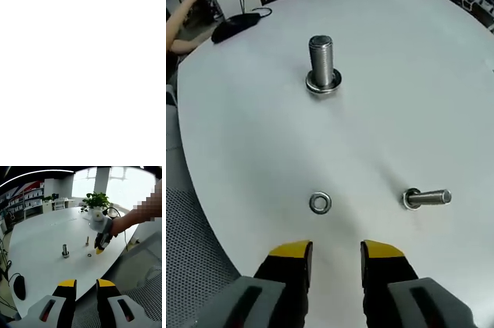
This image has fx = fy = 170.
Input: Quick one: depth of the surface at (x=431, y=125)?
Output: Around 6.1 inches
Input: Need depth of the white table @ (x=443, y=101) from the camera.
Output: Around 6.4 inches
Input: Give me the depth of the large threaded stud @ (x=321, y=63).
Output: Around 4.6 inches
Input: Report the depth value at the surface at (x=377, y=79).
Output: Around 6.7 inches
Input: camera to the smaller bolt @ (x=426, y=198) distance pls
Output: Around 4.0 inches
